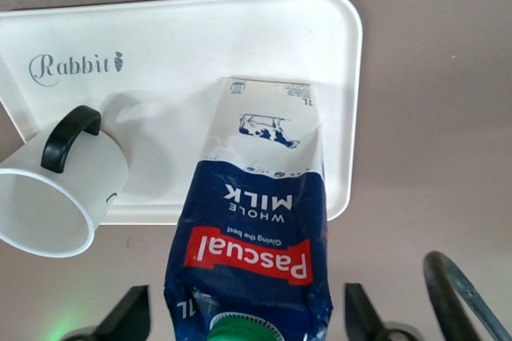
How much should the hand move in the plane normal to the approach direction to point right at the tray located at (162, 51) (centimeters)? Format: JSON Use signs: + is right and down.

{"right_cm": -7.2, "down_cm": -13.7}

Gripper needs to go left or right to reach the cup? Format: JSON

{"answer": "left"}

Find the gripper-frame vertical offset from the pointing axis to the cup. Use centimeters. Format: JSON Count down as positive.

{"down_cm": -1.6}

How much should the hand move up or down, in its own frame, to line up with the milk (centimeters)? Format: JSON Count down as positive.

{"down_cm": -3.5}

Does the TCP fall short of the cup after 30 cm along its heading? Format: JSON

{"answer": false}

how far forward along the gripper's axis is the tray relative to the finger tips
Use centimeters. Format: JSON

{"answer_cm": 11.8}

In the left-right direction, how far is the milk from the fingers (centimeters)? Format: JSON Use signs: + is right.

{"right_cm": 0.5}

